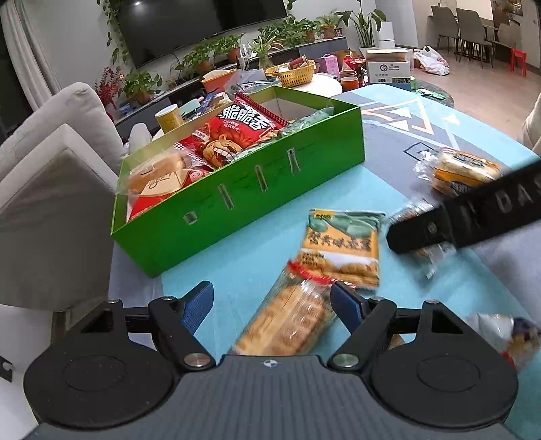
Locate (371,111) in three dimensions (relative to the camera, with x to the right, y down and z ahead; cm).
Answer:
(17.1, -19.7, 37.3)

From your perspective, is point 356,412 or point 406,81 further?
point 406,81

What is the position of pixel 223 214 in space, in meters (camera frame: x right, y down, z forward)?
(-0.044, -0.012, 0.238)

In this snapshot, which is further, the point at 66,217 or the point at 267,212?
the point at 66,217

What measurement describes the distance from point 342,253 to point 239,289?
0.09 meters

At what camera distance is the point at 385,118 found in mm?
346

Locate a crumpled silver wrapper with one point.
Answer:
[503, 335]

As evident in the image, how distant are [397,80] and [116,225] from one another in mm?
827

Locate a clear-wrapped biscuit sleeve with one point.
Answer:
(287, 321)

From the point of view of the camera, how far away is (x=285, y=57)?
2.12 meters

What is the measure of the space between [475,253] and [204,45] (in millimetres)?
2466

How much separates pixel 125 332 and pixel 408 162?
304 mm

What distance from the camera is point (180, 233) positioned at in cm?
22.7

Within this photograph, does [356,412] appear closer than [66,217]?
Yes

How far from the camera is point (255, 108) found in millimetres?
299

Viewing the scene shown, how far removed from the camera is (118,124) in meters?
1.82

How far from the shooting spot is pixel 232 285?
211 millimetres

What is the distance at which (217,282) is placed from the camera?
0.22m

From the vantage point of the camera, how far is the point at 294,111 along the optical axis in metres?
0.37
